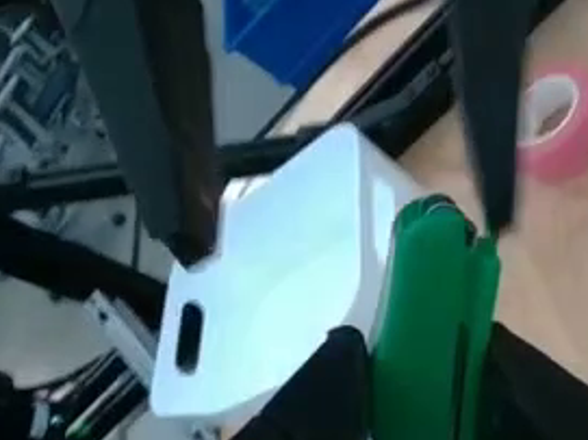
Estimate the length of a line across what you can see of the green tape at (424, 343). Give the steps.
True size: about 1.5 cm
Edge pixels: (376, 331), (486, 347)
Size in the image = sqrt((486 - 376)^2 + (347 - 331)^2) = 111 px
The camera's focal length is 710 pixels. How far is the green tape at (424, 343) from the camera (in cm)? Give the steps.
Depth = focal length * true size / size in the image = 710 * 1.5 / 111 = 9.6 cm
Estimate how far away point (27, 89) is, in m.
3.975
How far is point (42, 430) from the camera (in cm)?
68.4
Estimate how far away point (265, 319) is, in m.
0.446
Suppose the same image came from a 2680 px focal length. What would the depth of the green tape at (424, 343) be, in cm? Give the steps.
Depth = focal length * true size / size in the image = 2680 * 1.5 / 111 = 36.2 cm
